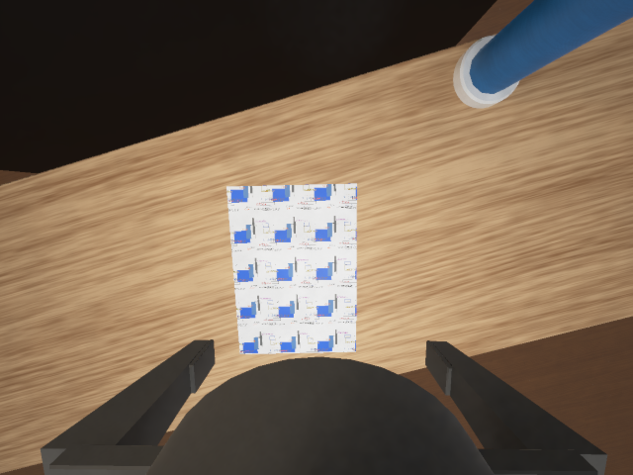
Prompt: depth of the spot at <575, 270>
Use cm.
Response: Around 40.9cm

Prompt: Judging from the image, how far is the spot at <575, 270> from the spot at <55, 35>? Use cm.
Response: Around 99.0cm

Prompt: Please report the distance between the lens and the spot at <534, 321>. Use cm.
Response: Around 42.4cm

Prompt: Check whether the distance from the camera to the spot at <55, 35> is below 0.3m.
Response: No

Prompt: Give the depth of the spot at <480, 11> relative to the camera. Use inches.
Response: Around 28.1in

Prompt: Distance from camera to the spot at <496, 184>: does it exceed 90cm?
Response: No

